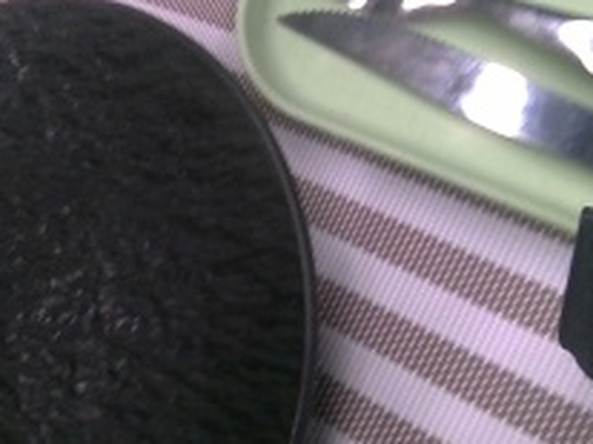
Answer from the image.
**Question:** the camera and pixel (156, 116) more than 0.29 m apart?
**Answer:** Nope

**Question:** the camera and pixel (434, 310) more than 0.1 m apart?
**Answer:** Yep

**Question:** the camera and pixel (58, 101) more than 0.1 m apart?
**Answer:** Yep

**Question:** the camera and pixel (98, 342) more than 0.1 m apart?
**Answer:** Yep

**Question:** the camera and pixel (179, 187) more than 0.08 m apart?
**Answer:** Yep

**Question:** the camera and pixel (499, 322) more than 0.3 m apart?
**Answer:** Nope

